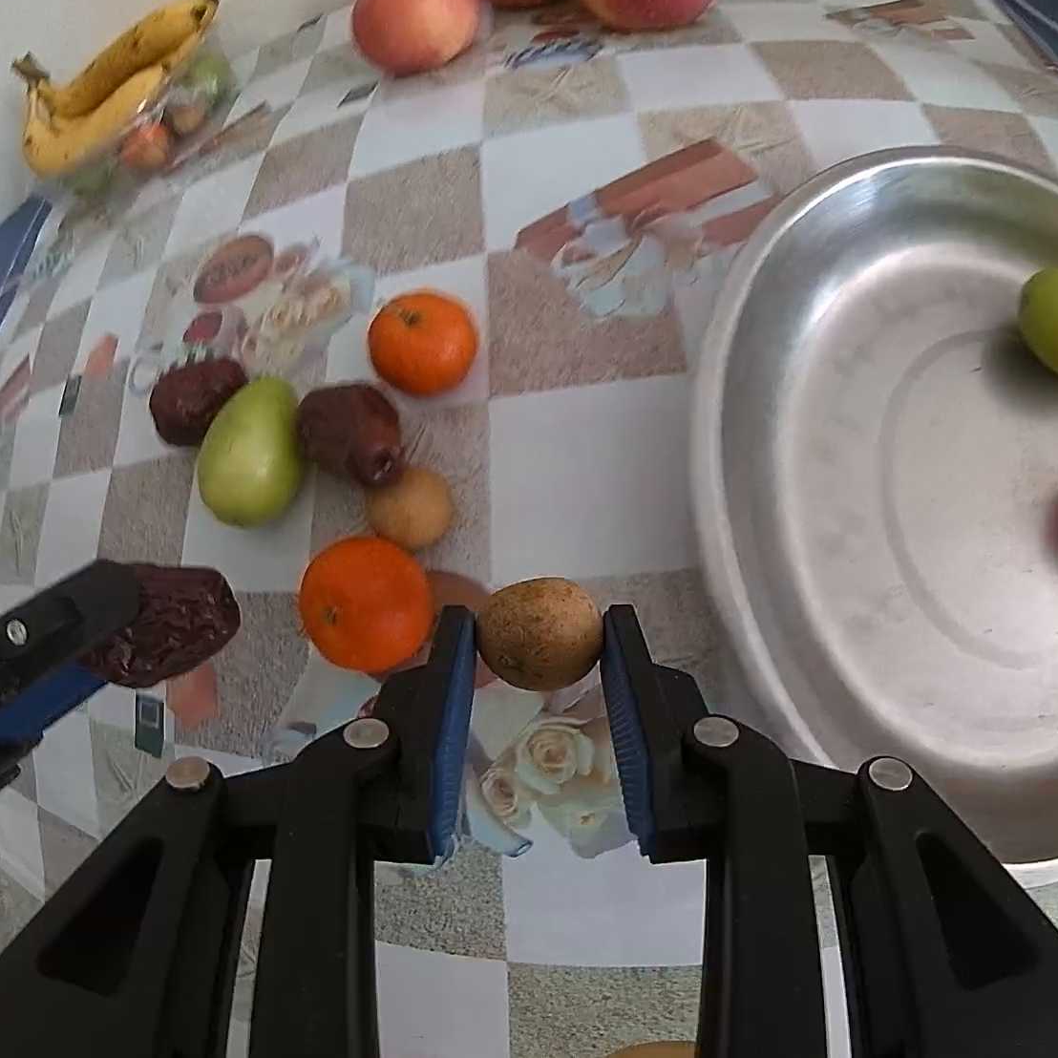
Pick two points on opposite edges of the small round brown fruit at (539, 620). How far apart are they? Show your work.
Actual span ~ 2.4 cm
Endpoints: (539, 579), (539, 690)
Span in the image = 690 - 579 = 111 px
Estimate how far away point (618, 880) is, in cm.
13.5
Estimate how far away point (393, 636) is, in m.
0.149
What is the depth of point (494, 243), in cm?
21.0
